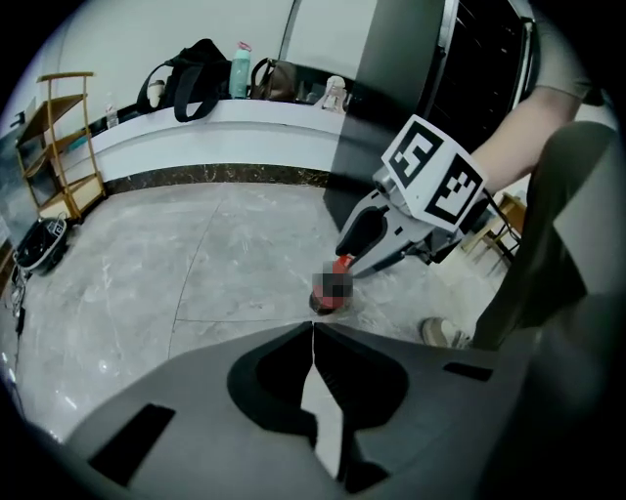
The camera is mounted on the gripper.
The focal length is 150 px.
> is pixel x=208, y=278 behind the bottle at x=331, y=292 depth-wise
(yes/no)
Yes.
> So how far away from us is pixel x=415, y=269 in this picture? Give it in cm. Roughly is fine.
Roughly 50 cm.
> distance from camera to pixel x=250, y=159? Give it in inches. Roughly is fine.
Roughly 25 in.
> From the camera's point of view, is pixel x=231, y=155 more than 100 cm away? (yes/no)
No.
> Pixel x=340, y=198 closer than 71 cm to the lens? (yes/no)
Yes.
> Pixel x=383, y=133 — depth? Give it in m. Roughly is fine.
Roughly 0.27 m.
